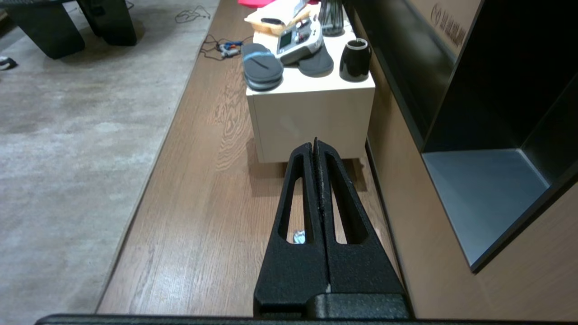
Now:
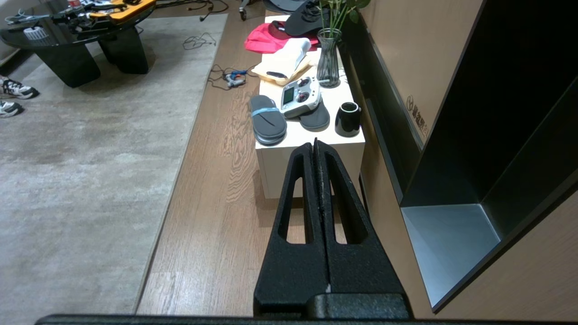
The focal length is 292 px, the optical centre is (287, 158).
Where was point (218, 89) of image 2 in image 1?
[211, 59]
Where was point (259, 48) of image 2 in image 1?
[254, 3]
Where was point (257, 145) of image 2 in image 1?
[249, 93]
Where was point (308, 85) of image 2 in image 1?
[308, 26]
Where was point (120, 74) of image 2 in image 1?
[106, 46]
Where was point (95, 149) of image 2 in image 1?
[73, 119]
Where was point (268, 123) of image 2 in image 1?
[260, 66]
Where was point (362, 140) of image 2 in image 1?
[371, 84]
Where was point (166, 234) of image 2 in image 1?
[146, 204]
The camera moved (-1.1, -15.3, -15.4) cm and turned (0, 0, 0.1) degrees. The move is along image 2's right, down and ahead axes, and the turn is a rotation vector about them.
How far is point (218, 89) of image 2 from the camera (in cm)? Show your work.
Same point in image 1: (211, 59)
Lens distortion: small
Corrected for the turn = (211, 59) rotated by (0, 0, -0.1) degrees = (211, 59)
Parallax in y = 59 − 89 = -30 px
Pixels from centre = 59 − 158 = -99 px
Depth = (focal length × move down − pixels from centre × move ahead) / parallax = (292 × (-15.3) − (-99) × (-15.4)) / (-30) = (-4467.6 − 1524.6) / (-30) = -5992.2 / (-30) = 199.7 cm
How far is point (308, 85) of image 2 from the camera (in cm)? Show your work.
Same point in image 1: (308, 26)
Lens distortion: small
Corrected for the turn = (308, 26) rotated by (0, 0, -0.1) degrees = (308, 26)
Parallax in y = 26 − 85 = -59 px
Pixels from centre = 26 − 158 = -132 px
Depth = (focal length × move down − pixels from centre × move ahead) / parallax = (292 × (-15.3) − (-132) × (-15.4)) / (-59) = (-4467.6 − 2032.8) / (-59) = -6500.4 / (-59) = 110.2 cm
